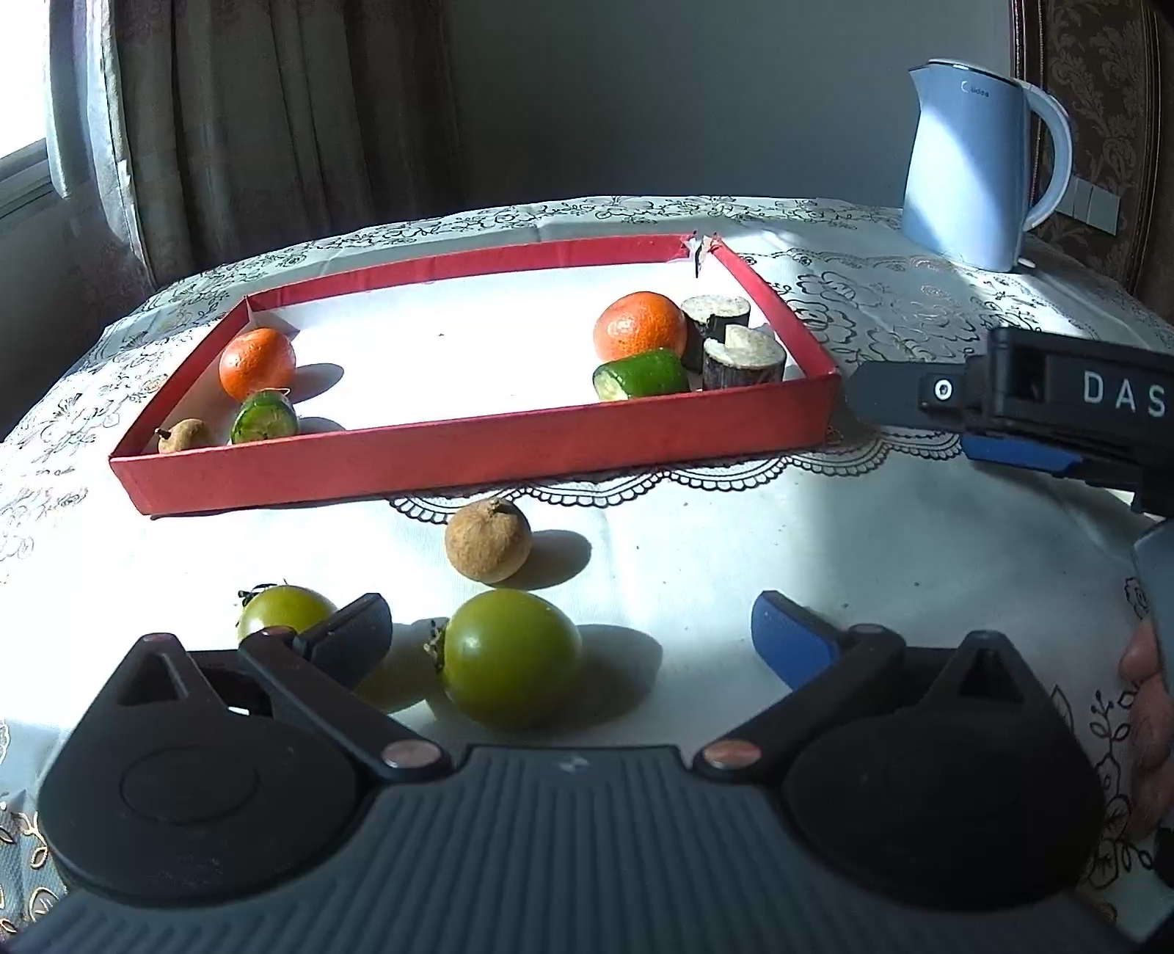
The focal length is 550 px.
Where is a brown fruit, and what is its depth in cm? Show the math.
Location: (486, 534)
Edge pixels: (447, 555), (529, 528)
Size in pixels = √((529 − 447)² + (555 − 528)²) = 86 px
Actual size ≈ 2.6 cm
Distance = focal length × actual size / size in pixels = 550 × 2.6 / 86 = 16.6 cm
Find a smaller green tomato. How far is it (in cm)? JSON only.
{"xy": [295, 607], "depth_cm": 12.4}
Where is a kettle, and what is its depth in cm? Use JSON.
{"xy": [968, 187], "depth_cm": 40.7}
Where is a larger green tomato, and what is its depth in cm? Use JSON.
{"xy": [507, 650], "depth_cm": 11.7}
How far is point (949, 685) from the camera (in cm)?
6.7
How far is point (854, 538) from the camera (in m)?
0.17
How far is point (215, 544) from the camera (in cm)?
18.5
